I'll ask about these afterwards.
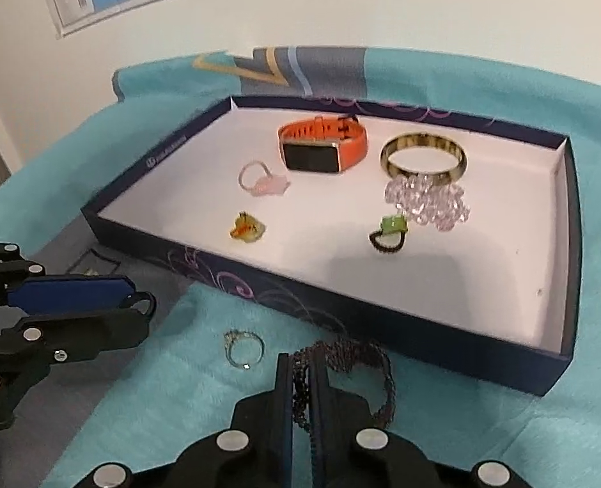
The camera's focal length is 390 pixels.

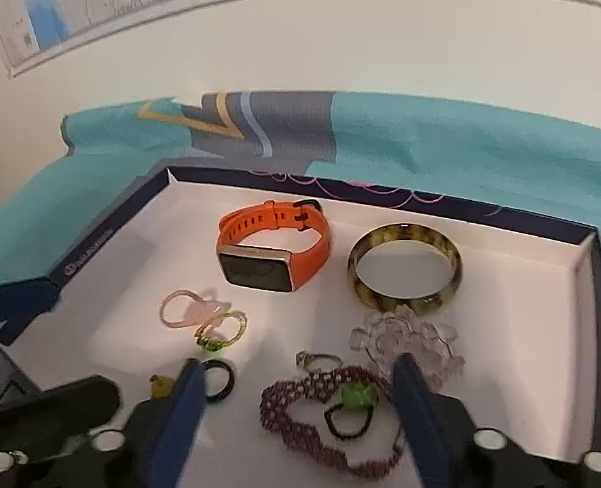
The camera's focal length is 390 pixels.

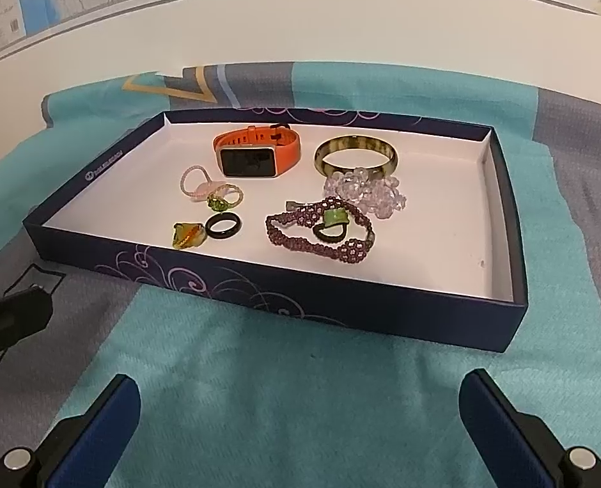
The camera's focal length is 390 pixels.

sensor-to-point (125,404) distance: 95 mm
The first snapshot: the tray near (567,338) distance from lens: 126 mm
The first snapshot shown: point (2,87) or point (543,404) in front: point (543,404)
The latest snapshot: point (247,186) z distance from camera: 279 mm
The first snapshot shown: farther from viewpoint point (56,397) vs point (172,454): point (56,397)
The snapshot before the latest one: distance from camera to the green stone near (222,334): 195 mm
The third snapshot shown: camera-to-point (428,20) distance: 328 mm
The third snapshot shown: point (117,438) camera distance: 88 mm
